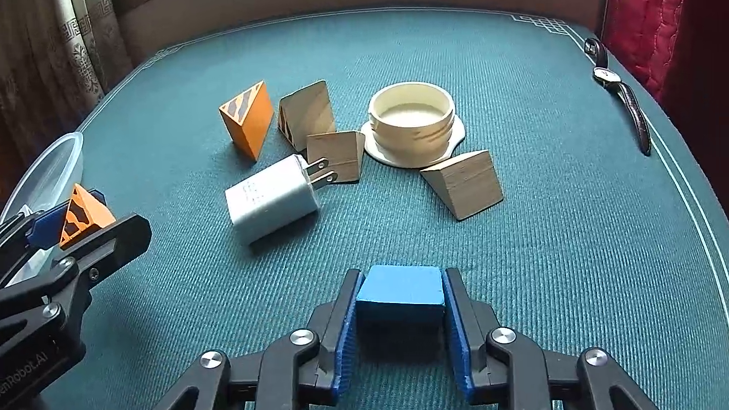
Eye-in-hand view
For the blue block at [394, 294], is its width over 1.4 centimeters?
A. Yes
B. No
A
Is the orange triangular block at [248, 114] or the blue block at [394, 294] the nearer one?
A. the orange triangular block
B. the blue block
B
